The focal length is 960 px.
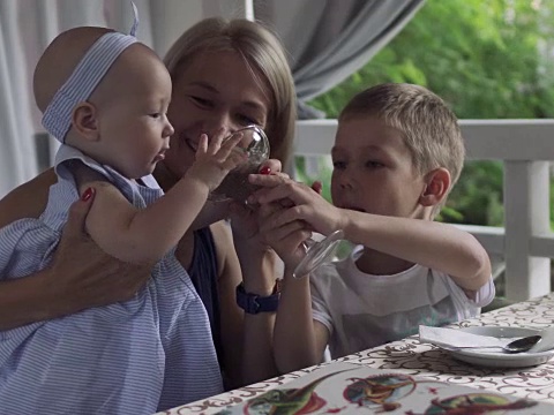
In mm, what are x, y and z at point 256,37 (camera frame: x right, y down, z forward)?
(-36, -303, 1717)

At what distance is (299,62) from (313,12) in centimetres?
15

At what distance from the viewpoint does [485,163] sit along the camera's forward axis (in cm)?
558

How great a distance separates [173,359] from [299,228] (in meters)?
0.27

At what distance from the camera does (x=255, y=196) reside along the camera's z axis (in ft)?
4.39

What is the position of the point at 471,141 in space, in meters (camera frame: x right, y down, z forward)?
(0.49, -0.17, 2.43)

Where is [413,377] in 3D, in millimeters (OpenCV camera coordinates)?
(158, 197, 1118)

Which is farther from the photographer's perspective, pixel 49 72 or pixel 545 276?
pixel 545 276

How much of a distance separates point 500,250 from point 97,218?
1.40 metres

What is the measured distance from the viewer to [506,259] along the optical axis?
7.84 feet

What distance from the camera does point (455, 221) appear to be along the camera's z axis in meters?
5.72

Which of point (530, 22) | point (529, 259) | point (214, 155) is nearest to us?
point (214, 155)

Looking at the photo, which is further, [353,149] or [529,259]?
[529,259]

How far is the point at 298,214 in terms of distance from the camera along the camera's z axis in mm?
1307

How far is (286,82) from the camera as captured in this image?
5.59ft

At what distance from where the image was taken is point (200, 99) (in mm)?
1636

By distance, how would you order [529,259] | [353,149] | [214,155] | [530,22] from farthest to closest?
[530,22] > [529,259] > [353,149] > [214,155]

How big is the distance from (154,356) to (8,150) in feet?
3.52

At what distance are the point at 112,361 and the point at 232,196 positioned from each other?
0.29 meters

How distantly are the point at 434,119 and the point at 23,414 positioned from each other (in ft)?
2.71

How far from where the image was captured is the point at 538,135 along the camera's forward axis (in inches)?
90.1

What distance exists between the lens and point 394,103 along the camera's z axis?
5.33 ft

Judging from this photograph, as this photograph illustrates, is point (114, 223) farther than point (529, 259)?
No
